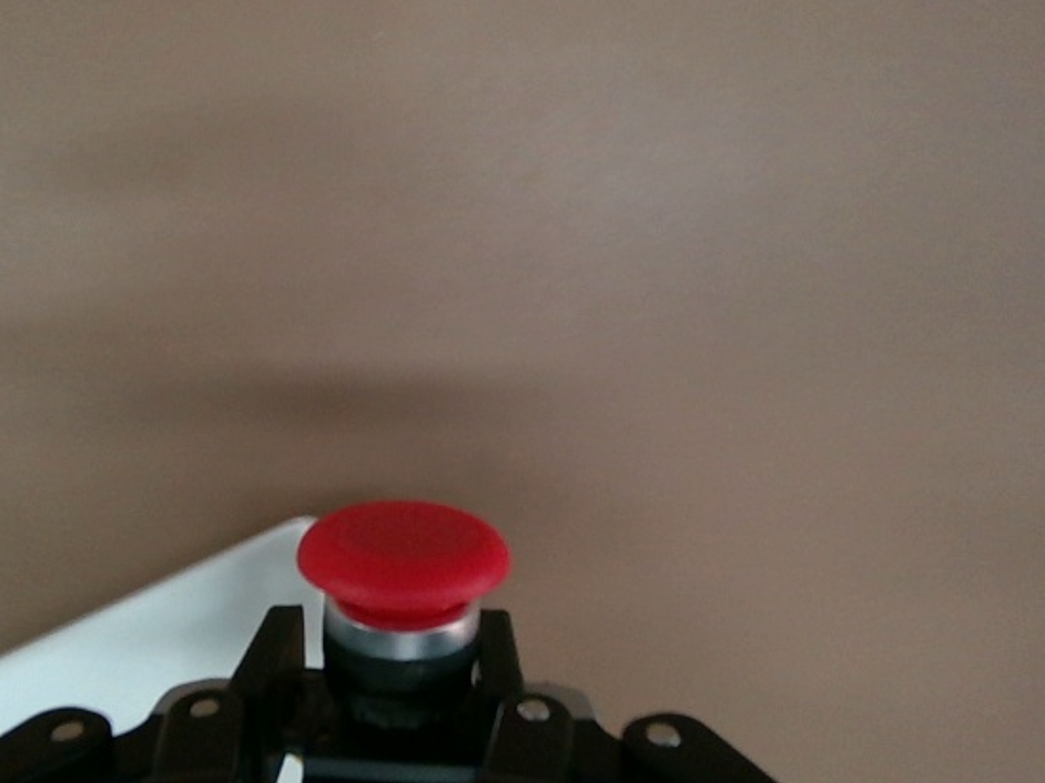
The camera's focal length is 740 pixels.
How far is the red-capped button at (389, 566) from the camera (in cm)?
15.4
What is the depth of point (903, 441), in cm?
42.2
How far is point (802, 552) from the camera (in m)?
0.435
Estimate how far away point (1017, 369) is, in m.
0.413
